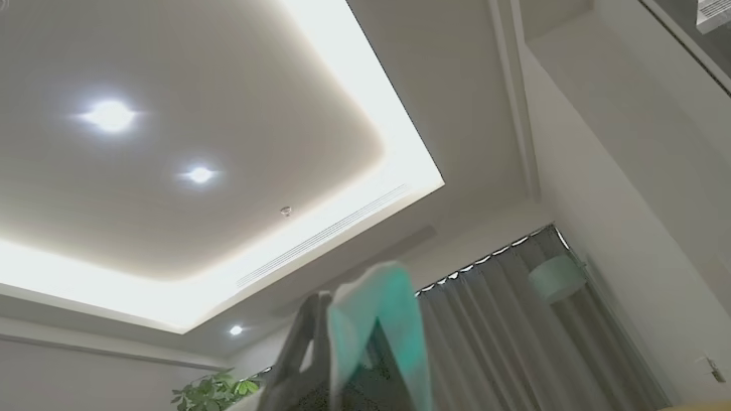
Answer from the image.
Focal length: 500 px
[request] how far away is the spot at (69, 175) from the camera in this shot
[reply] Around 230 centimeters.
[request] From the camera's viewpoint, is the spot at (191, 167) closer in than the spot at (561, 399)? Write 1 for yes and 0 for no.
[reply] 1
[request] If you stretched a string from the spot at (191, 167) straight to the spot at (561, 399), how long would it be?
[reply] Close to 275 centimeters.
